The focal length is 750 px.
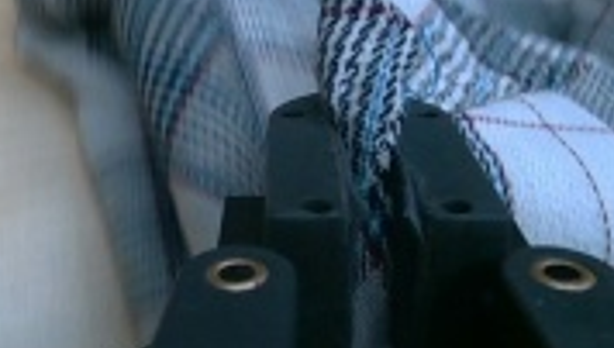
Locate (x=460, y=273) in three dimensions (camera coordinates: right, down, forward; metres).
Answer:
(0.016, 0.010, 0.078)

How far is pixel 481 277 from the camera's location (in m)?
0.078

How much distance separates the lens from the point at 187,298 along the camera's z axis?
6.8cm

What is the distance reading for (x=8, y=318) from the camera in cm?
16.3

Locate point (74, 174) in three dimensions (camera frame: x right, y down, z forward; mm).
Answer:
(-59, 0, 187)

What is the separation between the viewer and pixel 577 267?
2.89 inches

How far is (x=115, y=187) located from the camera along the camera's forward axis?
18.3 centimetres

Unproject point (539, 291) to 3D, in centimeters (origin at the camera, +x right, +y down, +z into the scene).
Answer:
(2.1, 1.0, 6.9)

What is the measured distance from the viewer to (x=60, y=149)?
189 mm

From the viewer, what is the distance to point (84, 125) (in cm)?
19.2

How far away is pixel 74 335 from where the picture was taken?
0.542 ft

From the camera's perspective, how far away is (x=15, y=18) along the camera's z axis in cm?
20.8
